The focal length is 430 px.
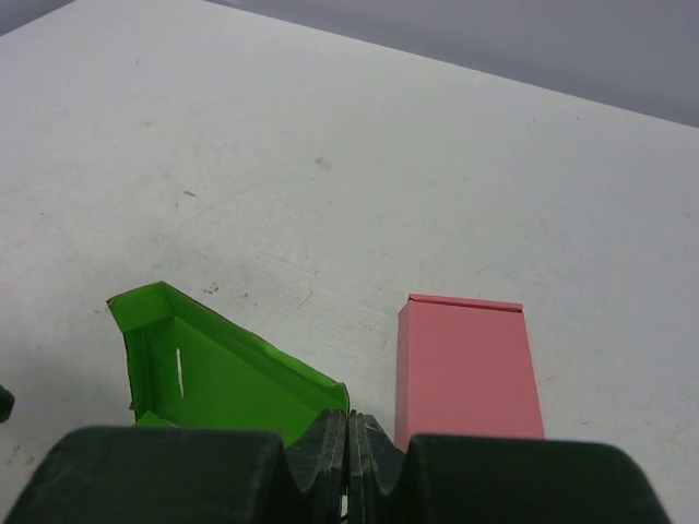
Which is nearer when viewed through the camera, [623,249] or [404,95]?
[623,249]

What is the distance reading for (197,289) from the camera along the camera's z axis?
299mm

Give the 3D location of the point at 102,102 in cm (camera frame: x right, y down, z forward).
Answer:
(-23.1, -15.0, 40.1)

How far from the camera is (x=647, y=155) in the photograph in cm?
39.6

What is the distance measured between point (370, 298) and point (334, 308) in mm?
27

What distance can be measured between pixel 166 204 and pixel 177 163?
0.150 feet

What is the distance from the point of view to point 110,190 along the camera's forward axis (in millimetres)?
344

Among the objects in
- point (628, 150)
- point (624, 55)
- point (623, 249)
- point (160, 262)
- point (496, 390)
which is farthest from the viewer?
point (624, 55)

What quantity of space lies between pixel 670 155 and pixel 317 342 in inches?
14.73

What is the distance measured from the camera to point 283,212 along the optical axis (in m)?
0.340

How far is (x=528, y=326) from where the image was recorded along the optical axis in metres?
0.296

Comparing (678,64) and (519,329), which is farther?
(678,64)

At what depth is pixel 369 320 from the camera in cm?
29.3

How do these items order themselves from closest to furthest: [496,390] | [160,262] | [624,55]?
[496,390]
[160,262]
[624,55]

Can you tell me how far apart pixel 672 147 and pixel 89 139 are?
1.760 feet

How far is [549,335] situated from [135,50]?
0.478 m

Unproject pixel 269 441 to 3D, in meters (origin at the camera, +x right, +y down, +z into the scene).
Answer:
(-0.008, 0.018, 0.042)

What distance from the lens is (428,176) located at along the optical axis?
0.369 m

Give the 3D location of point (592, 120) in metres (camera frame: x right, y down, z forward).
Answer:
(0.242, -0.138, 0.420)

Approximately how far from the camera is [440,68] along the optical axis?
45.5 centimetres

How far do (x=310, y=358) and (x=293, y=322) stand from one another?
0.028m

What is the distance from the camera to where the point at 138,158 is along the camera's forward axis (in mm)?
364

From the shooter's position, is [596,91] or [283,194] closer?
[283,194]
